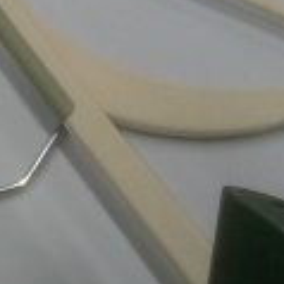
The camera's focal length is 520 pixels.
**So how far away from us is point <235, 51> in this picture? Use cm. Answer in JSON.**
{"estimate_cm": 19.2}

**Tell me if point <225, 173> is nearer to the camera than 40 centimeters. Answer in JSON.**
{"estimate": true}

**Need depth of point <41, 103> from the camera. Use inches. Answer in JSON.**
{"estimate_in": 6.5}

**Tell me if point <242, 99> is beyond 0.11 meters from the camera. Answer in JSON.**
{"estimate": true}

